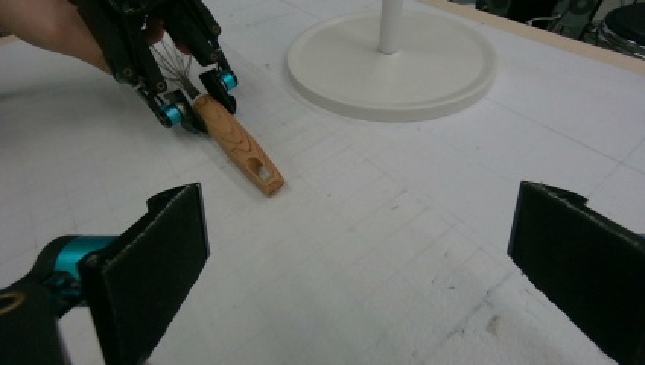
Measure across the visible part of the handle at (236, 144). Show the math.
True span: about 2.1 cm
Edge pixels: (226, 154), (248, 134)
Apparent span = sqrt((248 - 226)^2 + (154 - 134)^2) = 30 px
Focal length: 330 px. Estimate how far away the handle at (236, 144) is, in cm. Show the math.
Depth = focal length * true span / apparent span = 330 * 2.1 / 30 = 23.1 cm
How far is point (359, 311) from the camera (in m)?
0.17
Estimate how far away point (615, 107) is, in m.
0.27
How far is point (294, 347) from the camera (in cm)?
16.0
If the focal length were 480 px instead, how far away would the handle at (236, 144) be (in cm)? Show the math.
Depth = focal length * true span / apparent span = 480 * 2.1 / 30 = 33.6 cm
